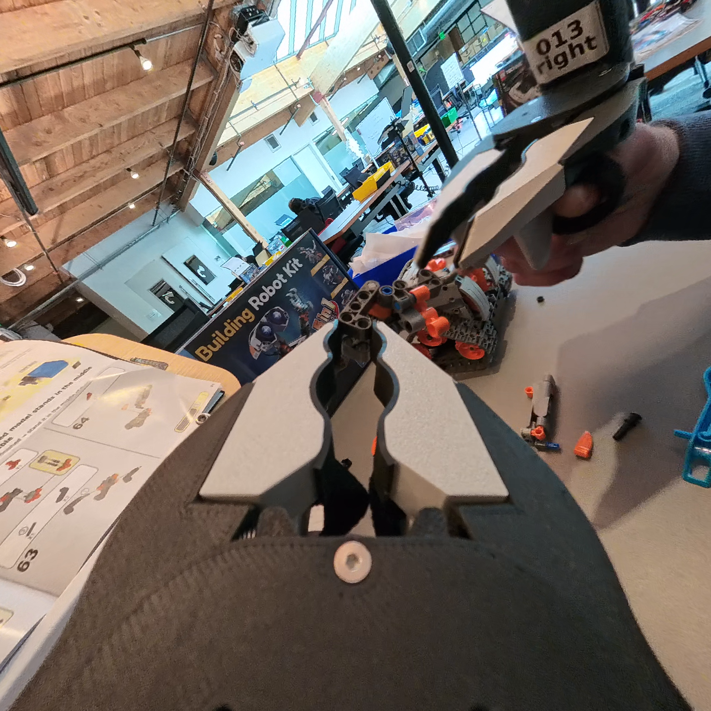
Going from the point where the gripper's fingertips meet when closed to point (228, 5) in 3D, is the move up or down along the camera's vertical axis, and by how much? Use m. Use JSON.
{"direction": "up", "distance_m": 4.127}

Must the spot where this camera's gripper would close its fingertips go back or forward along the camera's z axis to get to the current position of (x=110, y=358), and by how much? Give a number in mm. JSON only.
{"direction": "forward", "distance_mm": 182}

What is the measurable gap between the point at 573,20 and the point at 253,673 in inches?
11.55

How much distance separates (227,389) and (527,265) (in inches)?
12.15

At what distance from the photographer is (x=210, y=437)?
0.076 m

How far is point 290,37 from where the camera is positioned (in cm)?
481.8

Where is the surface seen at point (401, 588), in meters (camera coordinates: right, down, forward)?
(0.007, 0.036, 0.046)

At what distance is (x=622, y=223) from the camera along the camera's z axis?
0.683 ft

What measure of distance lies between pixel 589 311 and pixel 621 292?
0.112 ft

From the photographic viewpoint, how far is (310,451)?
0.072 metres

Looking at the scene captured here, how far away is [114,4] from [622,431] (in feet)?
15.693

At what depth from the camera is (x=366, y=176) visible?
3556 mm

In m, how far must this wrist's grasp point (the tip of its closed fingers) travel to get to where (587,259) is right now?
0.383

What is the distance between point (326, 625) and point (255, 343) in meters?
0.400

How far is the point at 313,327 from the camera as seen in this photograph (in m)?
0.464

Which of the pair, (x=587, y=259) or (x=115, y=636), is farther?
(x=587, y=259)

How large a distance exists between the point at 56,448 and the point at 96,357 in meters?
0.113

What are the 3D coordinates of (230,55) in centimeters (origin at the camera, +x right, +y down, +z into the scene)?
(-149.0, -356.2, 354.5)

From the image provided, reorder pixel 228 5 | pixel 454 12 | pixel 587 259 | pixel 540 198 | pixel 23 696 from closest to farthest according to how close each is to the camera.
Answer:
pixel 23 696 < pixel 540 198 < pixel 587 259 < pixel 228 5 < pixel 454 12

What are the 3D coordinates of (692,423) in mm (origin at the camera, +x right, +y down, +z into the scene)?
(229, 46, 203)

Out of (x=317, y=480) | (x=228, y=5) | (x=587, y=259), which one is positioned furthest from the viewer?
(x=228, y=5)

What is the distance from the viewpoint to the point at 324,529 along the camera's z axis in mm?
309

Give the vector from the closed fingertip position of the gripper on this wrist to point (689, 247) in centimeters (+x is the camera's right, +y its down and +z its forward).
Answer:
(33.3, -9.2, 14.6)

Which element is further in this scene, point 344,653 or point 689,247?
point 689,247

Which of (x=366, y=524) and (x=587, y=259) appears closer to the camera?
(x=366, y=524)

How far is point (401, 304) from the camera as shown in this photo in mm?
139

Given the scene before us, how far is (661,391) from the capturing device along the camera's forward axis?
22.7 centimetres
